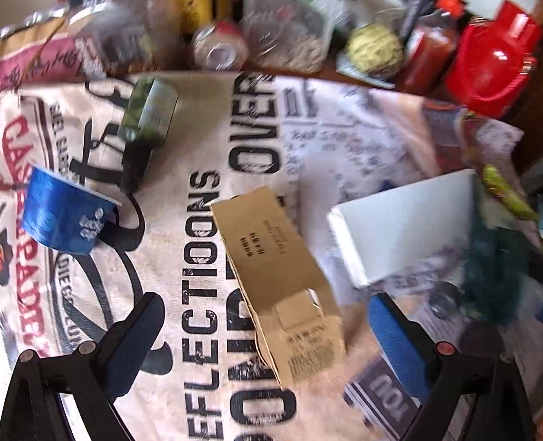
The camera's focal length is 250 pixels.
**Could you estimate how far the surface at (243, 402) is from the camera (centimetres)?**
12.2 cm

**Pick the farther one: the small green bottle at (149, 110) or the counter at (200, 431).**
the small green bottle

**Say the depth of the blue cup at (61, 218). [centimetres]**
10.6 cm

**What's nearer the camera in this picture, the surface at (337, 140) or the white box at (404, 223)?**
the white box at (404, 223)

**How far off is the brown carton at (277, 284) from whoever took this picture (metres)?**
0.115 m

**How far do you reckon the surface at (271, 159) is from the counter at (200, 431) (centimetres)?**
19.9 cm

